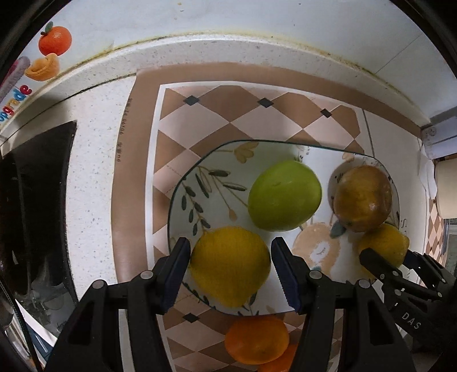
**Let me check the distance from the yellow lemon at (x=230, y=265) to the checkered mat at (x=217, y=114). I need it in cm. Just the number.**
14.6

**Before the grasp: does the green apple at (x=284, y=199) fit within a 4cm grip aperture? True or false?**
false

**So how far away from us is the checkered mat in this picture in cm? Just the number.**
17.0

